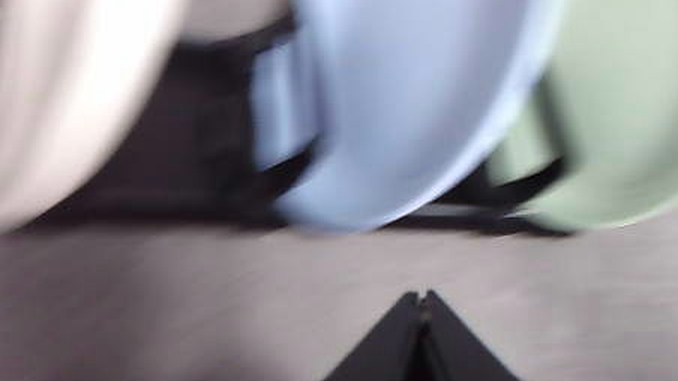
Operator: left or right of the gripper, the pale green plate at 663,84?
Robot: right
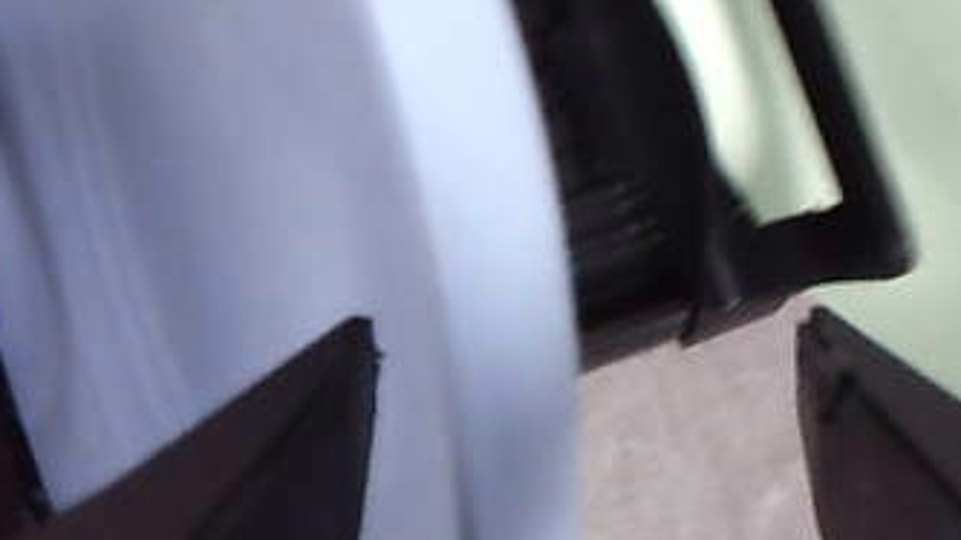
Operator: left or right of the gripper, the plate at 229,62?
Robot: left
